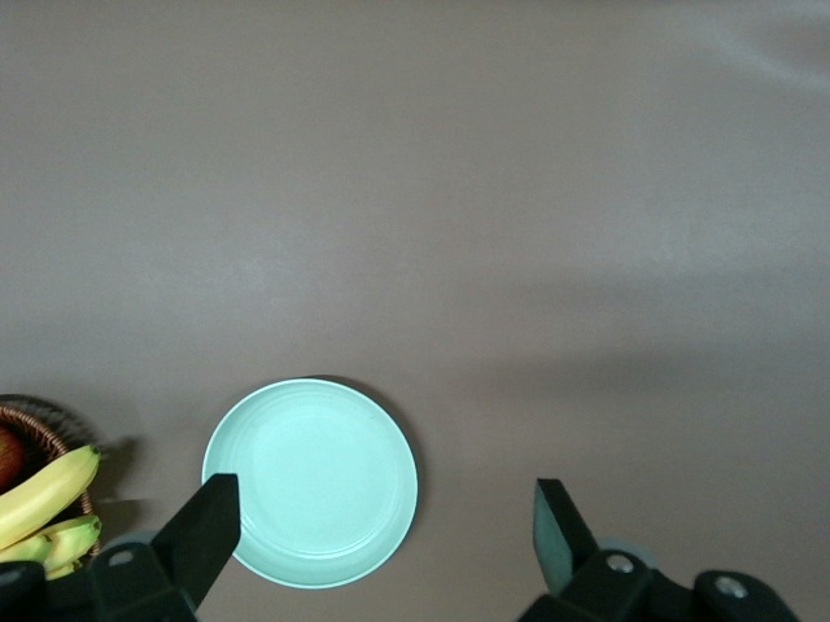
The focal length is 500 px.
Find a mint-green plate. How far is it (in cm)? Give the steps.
Location: (320, 460)
Endpoints: (273, 385), (355, 579)
Apparent span = √((355 - 273)² + (579 - 385)²) = 211 px
True span ≈ 19.7 cm
Depth = focal length × true span / apparent span = 500 × 19.7 / 211 = 46.7 cm
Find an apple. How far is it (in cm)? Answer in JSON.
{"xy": [13, 454], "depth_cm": 44.9}
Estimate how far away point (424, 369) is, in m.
0.47
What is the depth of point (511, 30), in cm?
44.8
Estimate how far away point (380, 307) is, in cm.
47.0
